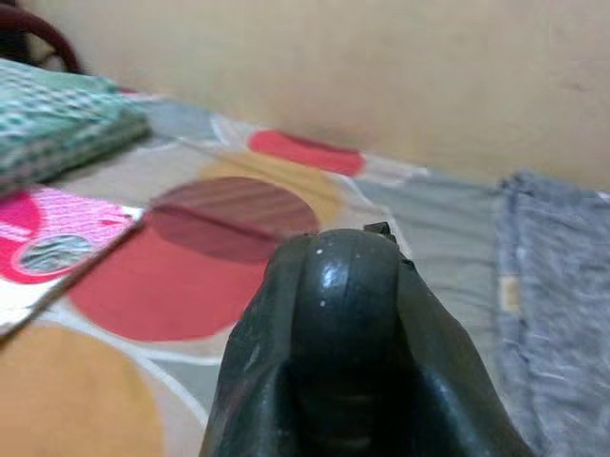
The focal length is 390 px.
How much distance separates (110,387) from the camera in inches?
15.12

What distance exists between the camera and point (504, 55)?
2.697 ft

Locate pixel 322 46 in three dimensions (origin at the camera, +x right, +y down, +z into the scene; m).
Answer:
(0.040, -0.411, 0.892)

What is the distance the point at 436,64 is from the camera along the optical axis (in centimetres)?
85.2

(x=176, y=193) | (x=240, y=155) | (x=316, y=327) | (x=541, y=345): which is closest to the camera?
(x=316, y=327)

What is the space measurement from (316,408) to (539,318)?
57.8 cm

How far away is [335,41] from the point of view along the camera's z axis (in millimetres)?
881

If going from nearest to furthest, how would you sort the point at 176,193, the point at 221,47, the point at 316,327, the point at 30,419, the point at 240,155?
1. the point at 316,327
2. the point at 30,419
3. the point at 176,193
4. the point at 240,155
5. the point at 221,47

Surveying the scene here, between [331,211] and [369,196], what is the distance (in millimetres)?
107

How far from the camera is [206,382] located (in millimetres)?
406

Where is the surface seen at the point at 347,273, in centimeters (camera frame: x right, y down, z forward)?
(0.7, 0.8, 6.1)

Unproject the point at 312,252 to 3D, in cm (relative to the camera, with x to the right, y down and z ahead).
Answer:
(0.1, 0.5, 6.7)

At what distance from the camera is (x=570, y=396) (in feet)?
1.42

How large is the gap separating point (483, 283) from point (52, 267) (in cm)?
61.6

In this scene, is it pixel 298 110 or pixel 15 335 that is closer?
pixel 15 335

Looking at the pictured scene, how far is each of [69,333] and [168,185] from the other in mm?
342

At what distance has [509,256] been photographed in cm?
65.2

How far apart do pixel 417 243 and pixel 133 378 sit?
48.7 centimetres

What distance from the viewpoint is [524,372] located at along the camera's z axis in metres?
0.46

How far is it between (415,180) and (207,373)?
63.0cm

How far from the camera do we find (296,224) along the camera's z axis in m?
0.68

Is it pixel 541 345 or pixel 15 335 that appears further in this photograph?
pixel 541 345
